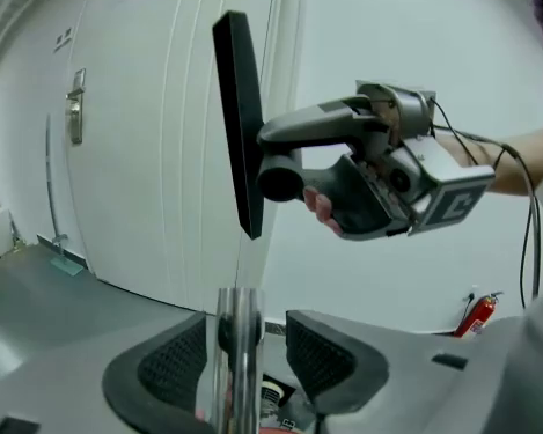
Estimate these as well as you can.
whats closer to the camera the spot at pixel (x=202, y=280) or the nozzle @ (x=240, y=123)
the nozzle @ (x=240, y=123)
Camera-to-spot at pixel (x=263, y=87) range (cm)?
approx. 45.8 cm
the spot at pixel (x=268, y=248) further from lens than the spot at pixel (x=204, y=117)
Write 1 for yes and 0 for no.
1
